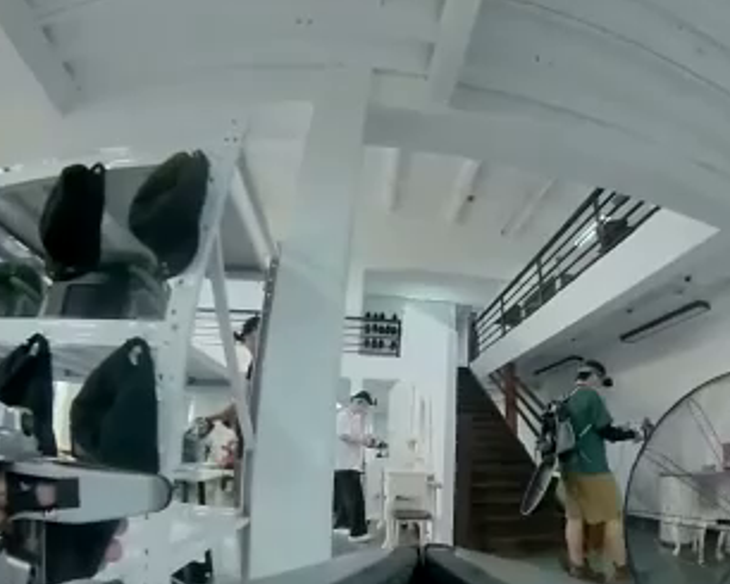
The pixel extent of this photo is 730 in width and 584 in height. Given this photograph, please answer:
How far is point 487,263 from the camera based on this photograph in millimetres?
7442

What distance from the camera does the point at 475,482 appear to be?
3.46 m

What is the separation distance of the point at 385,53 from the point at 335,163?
0.66 meters

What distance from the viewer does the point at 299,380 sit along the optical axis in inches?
39.98

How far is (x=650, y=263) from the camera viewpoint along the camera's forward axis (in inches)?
93.78

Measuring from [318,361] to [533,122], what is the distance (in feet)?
4.74

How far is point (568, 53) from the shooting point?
1320 millimetres

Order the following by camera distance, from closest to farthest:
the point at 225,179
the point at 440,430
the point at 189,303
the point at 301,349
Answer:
the point at 189,303, the point at 225,179, the point at 301,349, the point at 440,430

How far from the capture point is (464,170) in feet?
20.57

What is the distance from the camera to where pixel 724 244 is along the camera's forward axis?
1.76 meters

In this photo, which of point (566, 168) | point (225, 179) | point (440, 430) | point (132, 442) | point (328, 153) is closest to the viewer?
point (132, 442)

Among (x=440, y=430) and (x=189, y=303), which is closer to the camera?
(x=189, y=303)

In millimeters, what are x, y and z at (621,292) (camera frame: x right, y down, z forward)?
(2293, -79, 2744)

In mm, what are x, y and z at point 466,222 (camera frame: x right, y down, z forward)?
(2177, -1560, 7669)

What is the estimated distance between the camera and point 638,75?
1.29 m

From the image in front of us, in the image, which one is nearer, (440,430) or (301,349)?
(301,349)

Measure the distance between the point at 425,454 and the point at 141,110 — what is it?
138.47 inches

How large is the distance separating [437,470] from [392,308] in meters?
4.95

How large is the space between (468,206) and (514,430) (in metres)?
4.58

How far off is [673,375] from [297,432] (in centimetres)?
425.9

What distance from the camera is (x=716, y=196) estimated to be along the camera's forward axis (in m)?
1.49

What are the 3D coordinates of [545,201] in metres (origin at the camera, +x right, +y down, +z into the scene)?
(3.476, -1.902, 6.533)

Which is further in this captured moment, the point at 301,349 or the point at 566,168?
the point at 566,168
